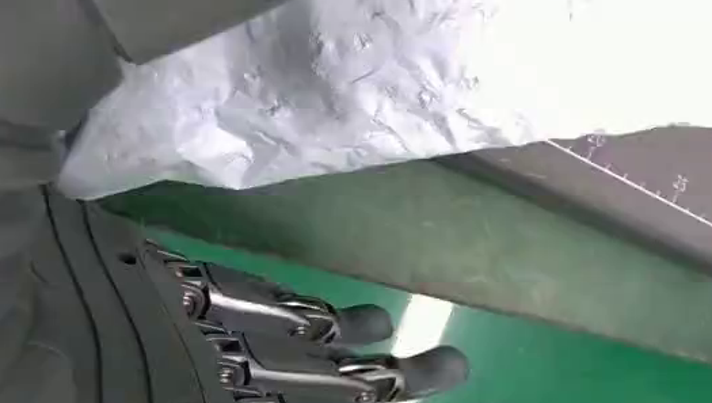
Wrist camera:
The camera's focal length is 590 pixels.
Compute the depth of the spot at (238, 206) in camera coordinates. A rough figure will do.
20 cm

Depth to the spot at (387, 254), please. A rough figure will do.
22 cm

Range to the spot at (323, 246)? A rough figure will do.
21 cm

